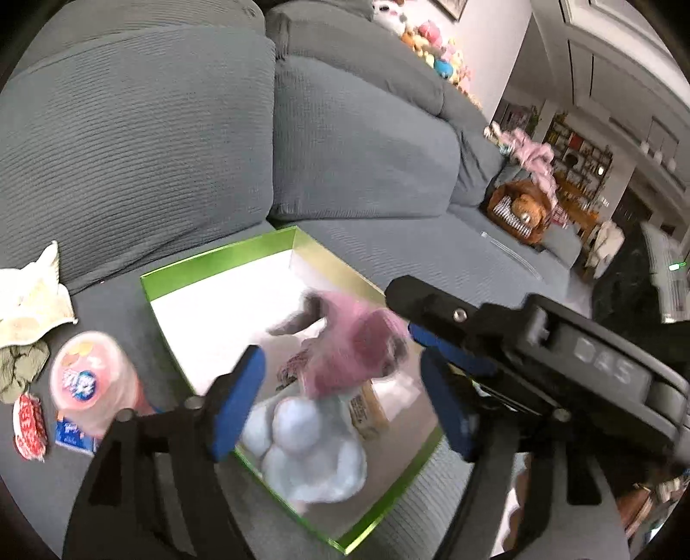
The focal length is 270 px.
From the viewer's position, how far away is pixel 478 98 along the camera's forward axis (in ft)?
3.877

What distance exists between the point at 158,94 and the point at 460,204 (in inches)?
41.69

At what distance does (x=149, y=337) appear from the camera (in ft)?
0.729

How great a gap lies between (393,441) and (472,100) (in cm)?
151.1

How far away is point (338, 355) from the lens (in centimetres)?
13.8

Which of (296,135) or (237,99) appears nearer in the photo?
(237,99)

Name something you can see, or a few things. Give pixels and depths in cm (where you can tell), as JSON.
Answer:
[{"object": "green box", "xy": [216, 263], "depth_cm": 25.6}, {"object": "pale blue cloth", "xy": [311, 452], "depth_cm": 12.6}, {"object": "pink tub", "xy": [89, 384]}, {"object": "pink cloth", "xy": [349, 353], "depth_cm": 13.7}, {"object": "grey sofa", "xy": [388, 164], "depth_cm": 55.0}]

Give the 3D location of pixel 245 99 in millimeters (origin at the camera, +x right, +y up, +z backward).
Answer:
(-142, 258, -289)

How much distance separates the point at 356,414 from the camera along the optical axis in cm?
18.2

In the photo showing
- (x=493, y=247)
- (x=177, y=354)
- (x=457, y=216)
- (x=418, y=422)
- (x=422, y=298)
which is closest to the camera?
(x=422, y=298)

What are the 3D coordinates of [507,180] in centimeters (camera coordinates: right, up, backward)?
(77.8, 48.9, -103.2)

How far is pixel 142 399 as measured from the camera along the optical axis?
11.8 cm

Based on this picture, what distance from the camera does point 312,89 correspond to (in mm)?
375

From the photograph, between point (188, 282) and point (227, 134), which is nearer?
point (188, 282)

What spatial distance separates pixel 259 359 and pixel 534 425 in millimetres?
112

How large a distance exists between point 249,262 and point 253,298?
4.4 centimetres

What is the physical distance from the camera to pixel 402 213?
2.165 feet

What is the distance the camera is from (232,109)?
282mm
